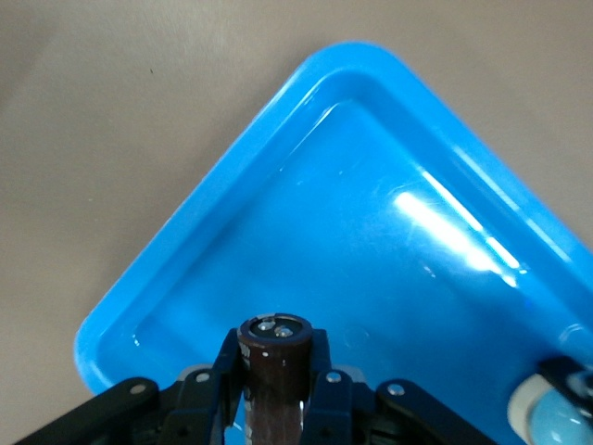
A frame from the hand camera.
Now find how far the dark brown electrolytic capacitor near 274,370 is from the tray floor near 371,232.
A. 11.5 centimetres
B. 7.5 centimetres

A. 11.5 centimetres

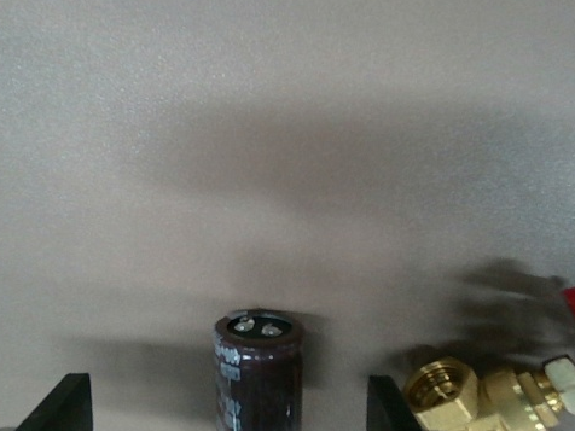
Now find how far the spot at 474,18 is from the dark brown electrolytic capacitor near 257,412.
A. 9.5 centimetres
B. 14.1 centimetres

B. 14.1 centimetres

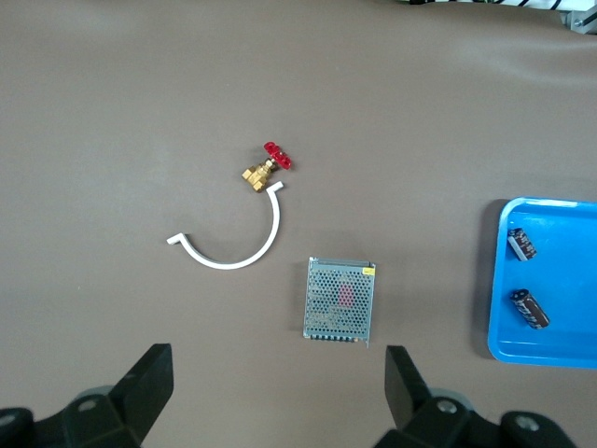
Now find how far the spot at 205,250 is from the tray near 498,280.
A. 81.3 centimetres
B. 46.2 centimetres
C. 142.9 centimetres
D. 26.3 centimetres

B. 46.2 centimetres

